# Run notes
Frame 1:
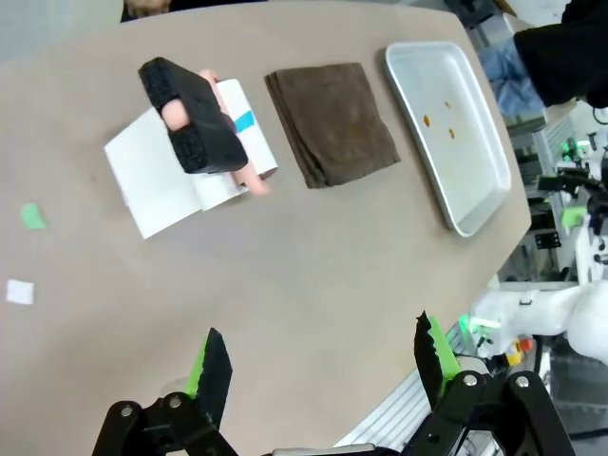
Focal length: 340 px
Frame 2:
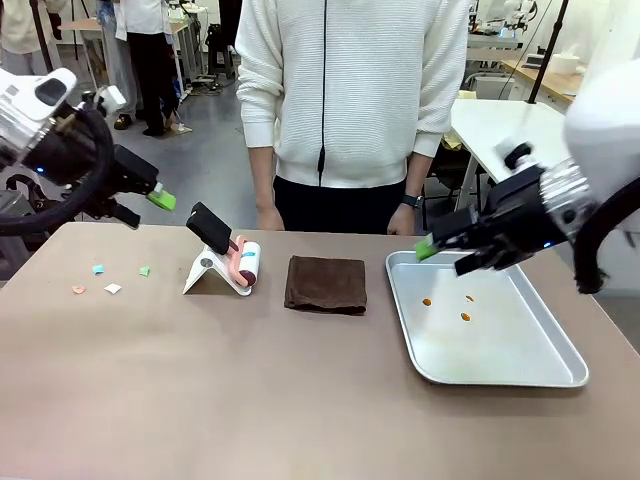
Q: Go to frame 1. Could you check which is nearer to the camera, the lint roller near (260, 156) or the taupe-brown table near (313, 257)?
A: the lint roller
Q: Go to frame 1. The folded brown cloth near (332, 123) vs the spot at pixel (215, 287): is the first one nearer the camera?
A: nope
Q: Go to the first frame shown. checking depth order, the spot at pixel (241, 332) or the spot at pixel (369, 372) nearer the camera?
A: the spot at pixel (241, 332)
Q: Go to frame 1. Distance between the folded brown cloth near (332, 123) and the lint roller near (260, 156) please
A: 15.8 centimetres
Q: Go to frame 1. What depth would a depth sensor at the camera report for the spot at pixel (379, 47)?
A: 51.5 centimetres
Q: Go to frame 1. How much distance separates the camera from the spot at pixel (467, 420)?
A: 8.1 centimetres
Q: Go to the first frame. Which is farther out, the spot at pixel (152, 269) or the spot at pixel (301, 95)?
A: the spot at pixel (301, 95)
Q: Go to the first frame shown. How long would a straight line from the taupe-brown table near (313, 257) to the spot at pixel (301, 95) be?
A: 20.7 centimetres
